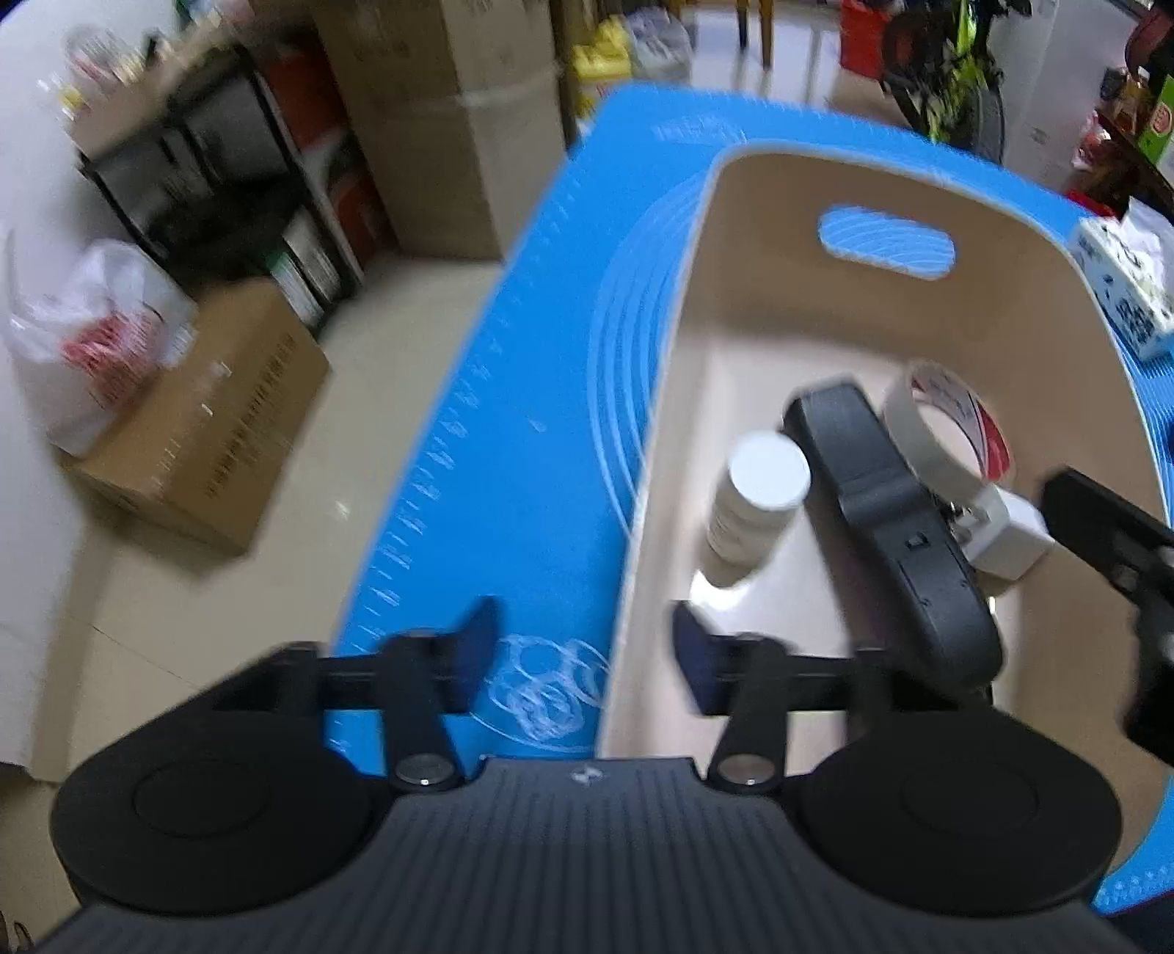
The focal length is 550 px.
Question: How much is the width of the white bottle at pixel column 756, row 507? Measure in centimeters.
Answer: 3.2 cm or so.

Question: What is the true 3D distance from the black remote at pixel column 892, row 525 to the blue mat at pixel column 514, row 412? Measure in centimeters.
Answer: Around 20.6 cm.

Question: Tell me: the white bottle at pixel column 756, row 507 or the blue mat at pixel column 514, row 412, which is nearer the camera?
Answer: The white bottle is the nearer one.

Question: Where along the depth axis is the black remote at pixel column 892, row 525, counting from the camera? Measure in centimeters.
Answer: Roughly 21.9 cm from the viewpoint.

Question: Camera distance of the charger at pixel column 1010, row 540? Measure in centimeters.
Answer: I'd estimate 20.0 cm.

